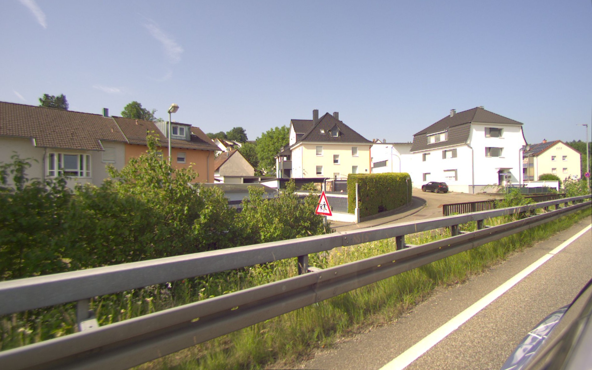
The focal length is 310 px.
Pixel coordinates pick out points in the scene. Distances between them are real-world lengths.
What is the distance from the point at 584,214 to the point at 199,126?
33158 mm

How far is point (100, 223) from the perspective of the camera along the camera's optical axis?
403 cm

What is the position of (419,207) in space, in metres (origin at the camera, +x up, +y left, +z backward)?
(-2.41, -12.19, -29.20)

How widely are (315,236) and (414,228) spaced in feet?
21.9

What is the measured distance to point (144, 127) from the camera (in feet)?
96.1

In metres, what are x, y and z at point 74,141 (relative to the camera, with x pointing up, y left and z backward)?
(2.85, 15.97, -22.45)

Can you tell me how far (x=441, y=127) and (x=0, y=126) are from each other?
51696mm

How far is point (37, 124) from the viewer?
22.7 meters

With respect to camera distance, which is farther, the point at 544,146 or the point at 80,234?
the point at 544,146

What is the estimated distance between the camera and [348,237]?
17.6 metres

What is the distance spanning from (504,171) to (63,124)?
48.8m

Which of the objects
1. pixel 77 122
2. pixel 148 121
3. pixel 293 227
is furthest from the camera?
pixel 148 121

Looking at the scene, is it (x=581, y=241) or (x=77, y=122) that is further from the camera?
(x=77, y=122)

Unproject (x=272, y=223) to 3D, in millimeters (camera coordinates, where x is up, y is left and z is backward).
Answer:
(-761, 365, -5763)

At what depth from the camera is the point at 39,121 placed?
918 inches

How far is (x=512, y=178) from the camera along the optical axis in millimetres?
45300

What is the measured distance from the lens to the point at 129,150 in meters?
26.3

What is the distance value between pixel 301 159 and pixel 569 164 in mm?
63674

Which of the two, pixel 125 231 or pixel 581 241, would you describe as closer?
pixel 125 231

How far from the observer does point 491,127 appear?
44731 millimetres

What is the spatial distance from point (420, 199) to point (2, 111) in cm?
3733

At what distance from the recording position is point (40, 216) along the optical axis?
146 inches

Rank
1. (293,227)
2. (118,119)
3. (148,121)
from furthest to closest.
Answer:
(148,121) > (118,119) > (293,227)
